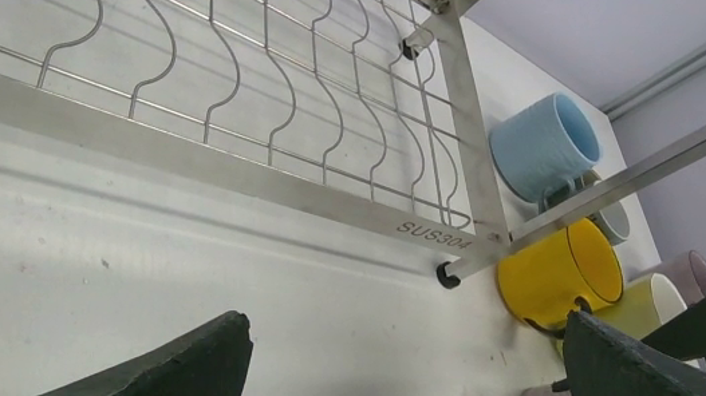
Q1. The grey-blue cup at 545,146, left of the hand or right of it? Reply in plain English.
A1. Right, as far as I can tell.

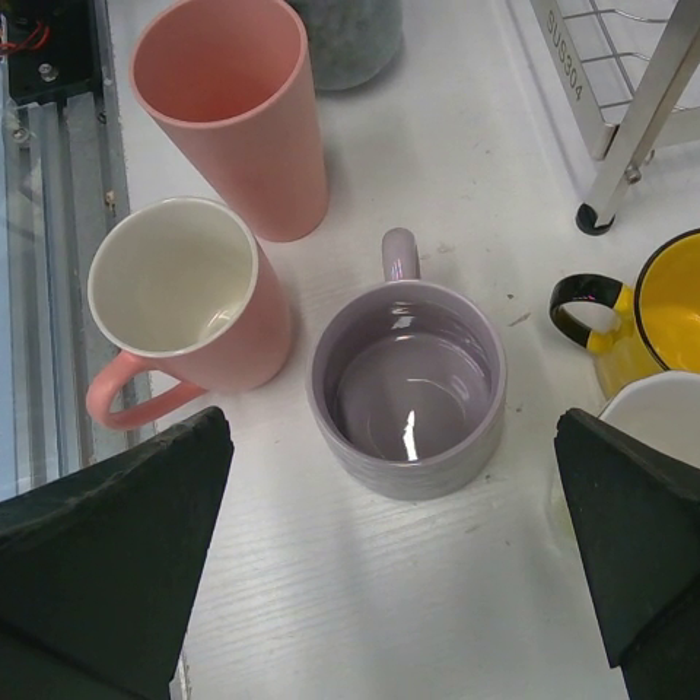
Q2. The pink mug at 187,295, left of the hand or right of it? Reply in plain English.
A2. Left, as far as I can tell.

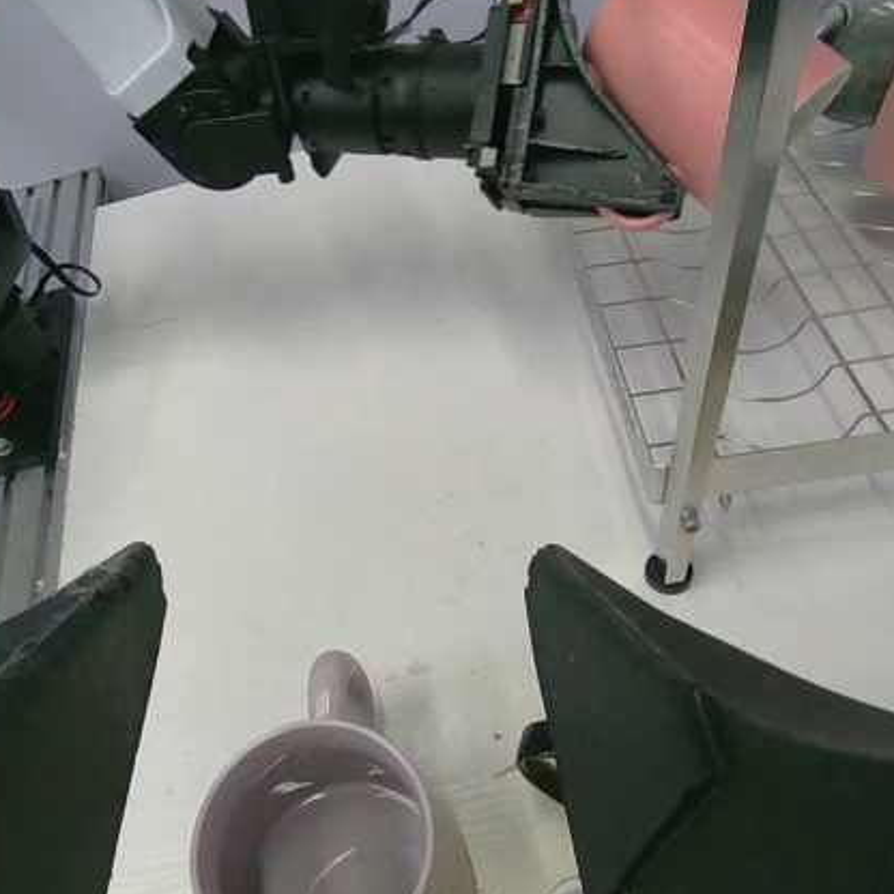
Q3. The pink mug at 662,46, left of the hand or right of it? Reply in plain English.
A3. Right, as far as I can tell.

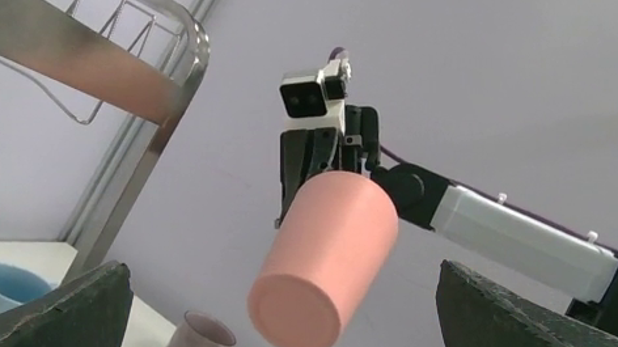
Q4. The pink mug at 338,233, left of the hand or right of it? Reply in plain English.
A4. Right, as far as I can tell.

